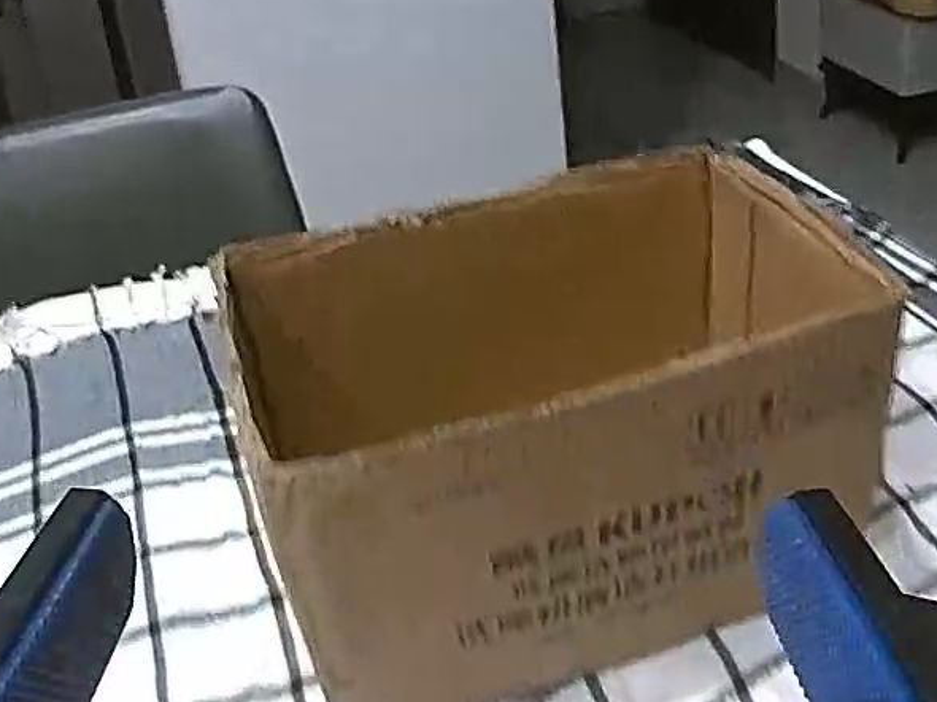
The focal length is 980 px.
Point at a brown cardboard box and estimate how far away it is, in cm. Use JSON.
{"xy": [524, 423], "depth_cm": 29.0}
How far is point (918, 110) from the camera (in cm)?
255.9
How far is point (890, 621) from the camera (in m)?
0.086
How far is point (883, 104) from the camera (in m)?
2.481
